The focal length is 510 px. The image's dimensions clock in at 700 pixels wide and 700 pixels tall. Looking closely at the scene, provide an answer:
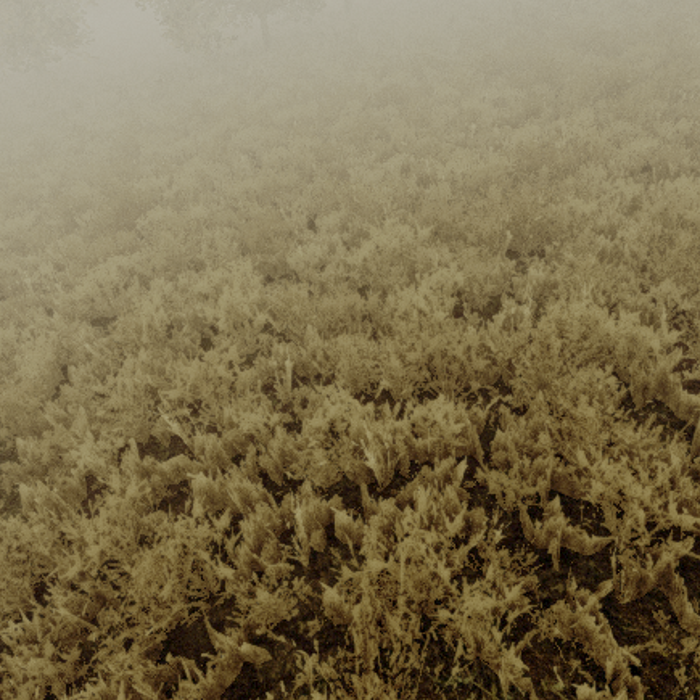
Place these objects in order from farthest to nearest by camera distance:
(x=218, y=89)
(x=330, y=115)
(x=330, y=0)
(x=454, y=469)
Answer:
(x=330, y=0) > (x=218, y=89) > (x=330, y=115) > (x=454, y=469)

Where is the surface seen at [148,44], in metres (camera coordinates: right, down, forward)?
(-10.56, -16.09, 25.52)

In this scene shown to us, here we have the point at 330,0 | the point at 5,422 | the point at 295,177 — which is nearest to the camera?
the point at 5,422

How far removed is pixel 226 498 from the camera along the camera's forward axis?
3764 millimetres

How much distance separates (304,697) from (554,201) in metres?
4.97

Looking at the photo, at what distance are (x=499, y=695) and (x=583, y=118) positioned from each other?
7.05 m

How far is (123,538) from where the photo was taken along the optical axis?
3.42m

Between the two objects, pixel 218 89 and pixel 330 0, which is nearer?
pixel 218 89

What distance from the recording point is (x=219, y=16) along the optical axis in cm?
1516

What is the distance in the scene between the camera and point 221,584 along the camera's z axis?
344cm

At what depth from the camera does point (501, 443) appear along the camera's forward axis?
3753mm

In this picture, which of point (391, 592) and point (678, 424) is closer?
point (391, 592)

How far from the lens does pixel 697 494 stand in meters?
3.14

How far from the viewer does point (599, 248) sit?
5181 millimetres

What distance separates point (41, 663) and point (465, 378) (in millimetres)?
3150

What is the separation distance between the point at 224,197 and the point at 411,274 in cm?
395

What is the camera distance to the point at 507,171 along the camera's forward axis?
6.46m

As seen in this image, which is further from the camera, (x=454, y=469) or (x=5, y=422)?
(x=5, y=422)

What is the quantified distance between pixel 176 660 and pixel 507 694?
174 cm

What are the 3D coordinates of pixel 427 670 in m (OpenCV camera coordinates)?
(0.41, 1.68, 2.92)

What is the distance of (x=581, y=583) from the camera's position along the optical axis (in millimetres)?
3122

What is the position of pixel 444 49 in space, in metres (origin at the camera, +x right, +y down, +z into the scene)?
(2.81, -8.92, 14.40)
